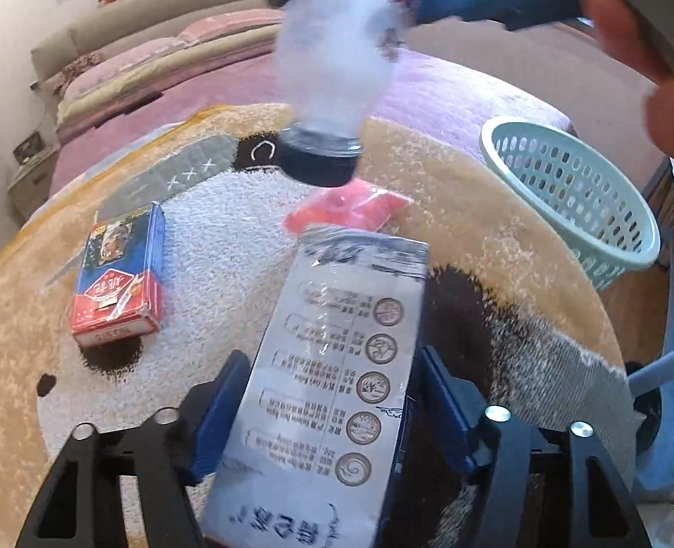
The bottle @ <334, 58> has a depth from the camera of 8.9 cm.
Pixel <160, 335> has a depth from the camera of 14.3 cm.
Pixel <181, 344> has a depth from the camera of 14.1 cm.
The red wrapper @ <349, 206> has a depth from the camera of 16.3 cm.
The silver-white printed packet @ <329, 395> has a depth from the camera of 9.1 cm.
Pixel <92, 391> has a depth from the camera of 12.2 cm.
